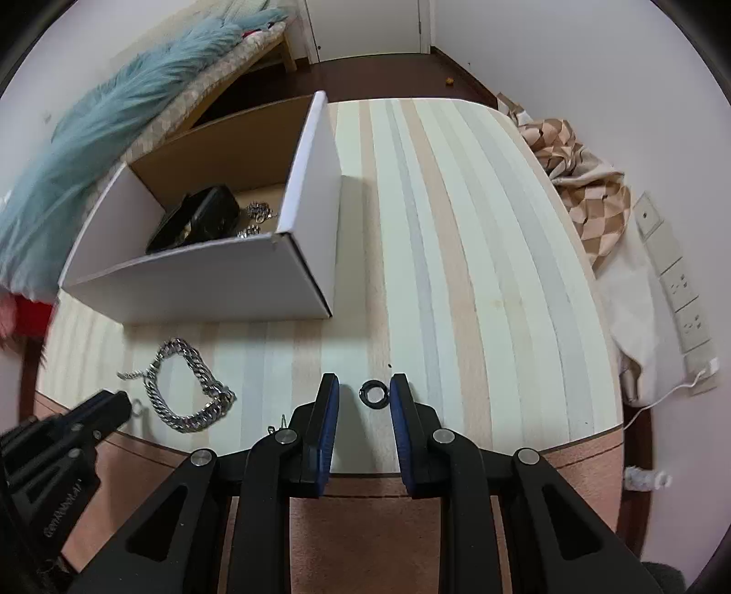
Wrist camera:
camera to the point at (x=172, y=244) distance pls
(in millimetres) -> 175
Work out which of the point at (x=247, y=167) and the point at (x=195, y=232) is closer to the camera. -> point at (x=195, y=232)
200 millimeters — is the point at (x=492, y=214) closer than that to the camera? True or false? -> true
camera to the point at (x=436, y=208) distance pls
(in millimetres) -> 172
From the camera's point of view, which is nearer: the point at (x=180, y=274) or the point at (x=325, y=330)? -> point at (x=180, y=274)
